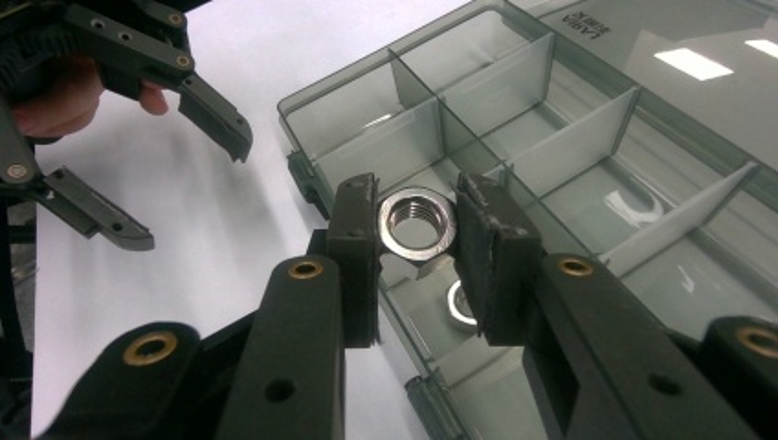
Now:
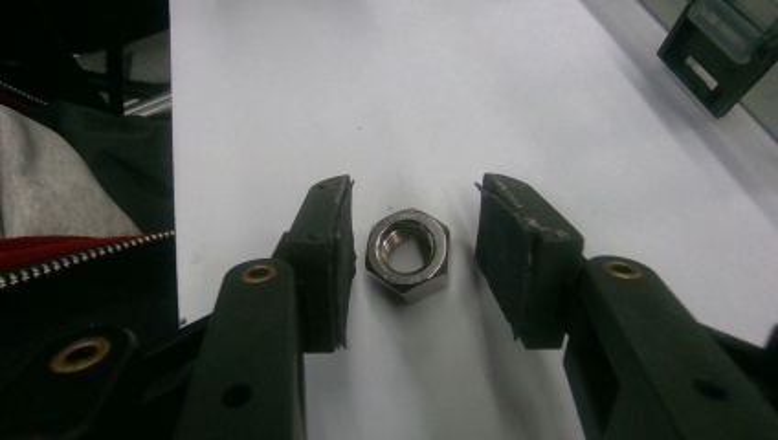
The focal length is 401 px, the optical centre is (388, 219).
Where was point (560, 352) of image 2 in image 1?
on the gripper
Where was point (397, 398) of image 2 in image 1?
out of view
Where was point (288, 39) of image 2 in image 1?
hidden
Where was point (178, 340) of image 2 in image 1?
on the gripper
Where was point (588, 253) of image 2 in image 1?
on the gripper
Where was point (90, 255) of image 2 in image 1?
out of view
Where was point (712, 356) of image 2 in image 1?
on the gripper
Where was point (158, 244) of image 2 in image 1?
out of view
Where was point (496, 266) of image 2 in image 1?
on the gripper
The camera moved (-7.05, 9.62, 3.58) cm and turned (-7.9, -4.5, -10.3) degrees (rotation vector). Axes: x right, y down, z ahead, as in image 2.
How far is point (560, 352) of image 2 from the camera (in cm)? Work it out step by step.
In image 1: it moves with the camera, so can't triangulate
Estimated depth ≈ 9.4 cm
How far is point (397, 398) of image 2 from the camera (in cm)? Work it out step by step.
In image 1: out of view, so can't triangulate
Estimated depth ≈ 9.7 cm
